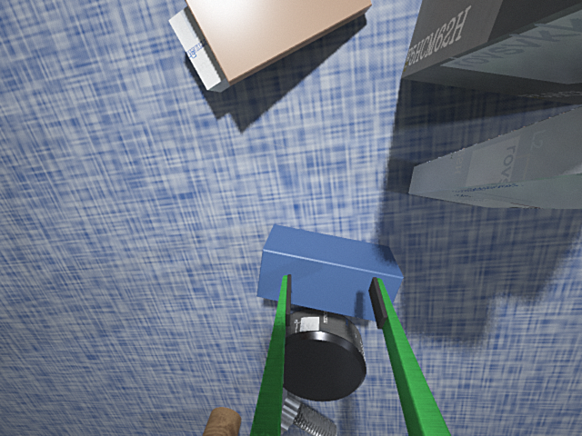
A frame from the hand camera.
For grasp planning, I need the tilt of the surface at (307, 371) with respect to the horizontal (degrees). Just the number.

0

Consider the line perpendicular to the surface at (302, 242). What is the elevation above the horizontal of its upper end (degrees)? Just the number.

0

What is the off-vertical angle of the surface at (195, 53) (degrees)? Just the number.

90

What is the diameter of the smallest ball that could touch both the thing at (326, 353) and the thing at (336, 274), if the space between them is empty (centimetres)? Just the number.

3.2

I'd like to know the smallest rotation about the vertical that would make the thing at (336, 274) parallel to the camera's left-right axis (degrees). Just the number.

9

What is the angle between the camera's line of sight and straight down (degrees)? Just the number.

24

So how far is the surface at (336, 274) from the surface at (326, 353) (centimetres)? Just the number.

8.4

